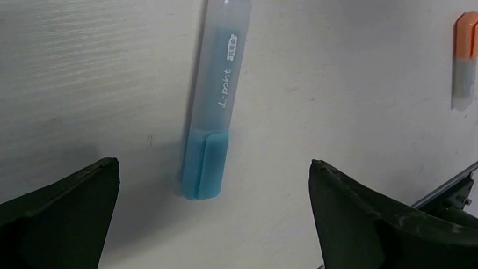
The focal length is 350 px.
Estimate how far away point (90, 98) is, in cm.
15.6
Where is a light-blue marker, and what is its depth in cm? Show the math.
Location: (228, 14)
Endpoints: (195, 91), (234, 98)
Apparent size = sqrt((234 - 195)**2 + (98 - 91)**2) = 40 px
Physical size ~ 2.1 cm
Distance = focal length * physical size / apparent size = 350 * 2.1 / 40 = 18.4 cm
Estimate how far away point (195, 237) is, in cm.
23.1
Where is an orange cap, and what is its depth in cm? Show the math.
Location: (470, 25)
Endpoints: (467, 59), (472, 11)
Apparent size = sqrt((472 - 467)**2 + (59 - 11)**2) = 48 px
Physical size ~ 4.6 cm
Distance = focal length * physical size / apparent size = 350 * 4.6 / 48 = 33.5 cm
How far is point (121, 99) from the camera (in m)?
0.165
